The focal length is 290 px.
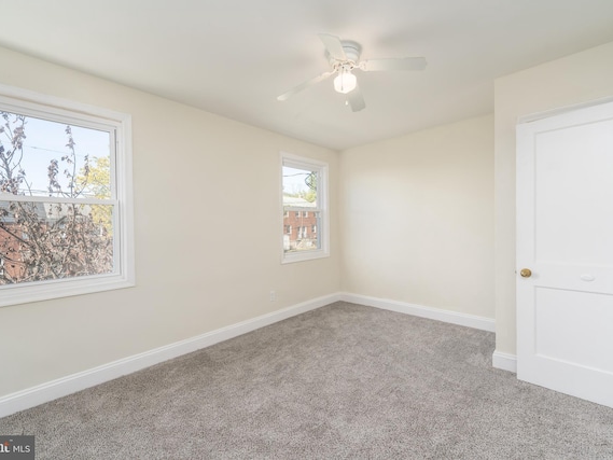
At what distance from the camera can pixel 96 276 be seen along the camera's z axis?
96.2 inches

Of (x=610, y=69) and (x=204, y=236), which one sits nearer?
(x=610, y=69)

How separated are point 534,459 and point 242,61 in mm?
3087

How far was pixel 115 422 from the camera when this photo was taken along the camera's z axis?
1.89 metres

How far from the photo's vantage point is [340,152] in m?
4.85

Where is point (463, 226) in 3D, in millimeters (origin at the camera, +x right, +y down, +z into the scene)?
(1930, -40, 3596)

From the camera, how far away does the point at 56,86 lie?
219cm

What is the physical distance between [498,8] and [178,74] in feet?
7.37

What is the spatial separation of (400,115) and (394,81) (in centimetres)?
90

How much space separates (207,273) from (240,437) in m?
1.71

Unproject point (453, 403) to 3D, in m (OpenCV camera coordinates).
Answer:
(1.03, 1.22, 2.06)

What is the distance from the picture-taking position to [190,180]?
2975mm

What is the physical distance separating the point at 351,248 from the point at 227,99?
2878mm

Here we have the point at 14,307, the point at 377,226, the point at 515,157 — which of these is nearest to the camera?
the point at 14,307

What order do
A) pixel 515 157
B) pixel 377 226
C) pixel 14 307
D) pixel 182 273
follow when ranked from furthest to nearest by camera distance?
pixel 377 226 → pixel 182 273 → pixel 515 157 → pixel 14 307

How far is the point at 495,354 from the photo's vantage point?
2.57 metres

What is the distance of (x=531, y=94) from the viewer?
7.77 ft

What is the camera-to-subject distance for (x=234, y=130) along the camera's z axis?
11.1ft

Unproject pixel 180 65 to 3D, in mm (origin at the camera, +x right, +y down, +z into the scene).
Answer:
(-965, -1260, 2222)

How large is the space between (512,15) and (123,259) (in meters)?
3.33

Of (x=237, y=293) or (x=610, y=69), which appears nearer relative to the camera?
(x=610, y=69)

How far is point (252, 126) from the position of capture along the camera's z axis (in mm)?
3570
